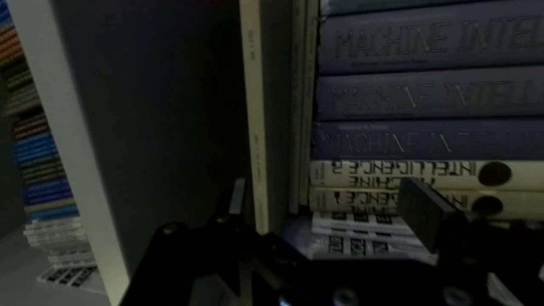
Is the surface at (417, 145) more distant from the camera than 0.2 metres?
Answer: Yes.
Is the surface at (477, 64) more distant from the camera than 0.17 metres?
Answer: Yes.
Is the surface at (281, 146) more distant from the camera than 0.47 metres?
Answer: No.
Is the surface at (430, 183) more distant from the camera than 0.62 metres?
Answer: No.
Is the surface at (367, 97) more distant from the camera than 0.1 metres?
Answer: Yes.
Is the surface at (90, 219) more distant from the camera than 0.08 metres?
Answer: Yes.
